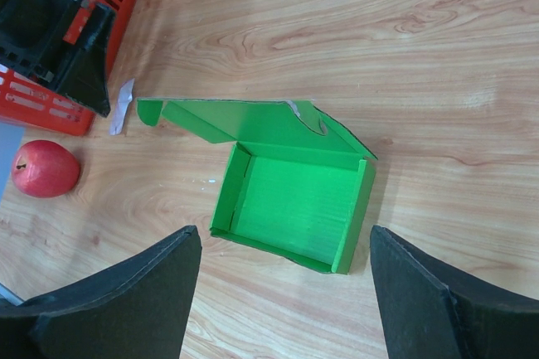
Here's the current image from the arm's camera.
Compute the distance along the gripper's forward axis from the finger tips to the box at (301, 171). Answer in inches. 4.9 inches
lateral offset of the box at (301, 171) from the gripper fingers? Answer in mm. 20 millimetres to the right
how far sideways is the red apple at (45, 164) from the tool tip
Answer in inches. 12.1 inches to the left
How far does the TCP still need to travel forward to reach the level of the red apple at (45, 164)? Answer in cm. 24.0 centimetres
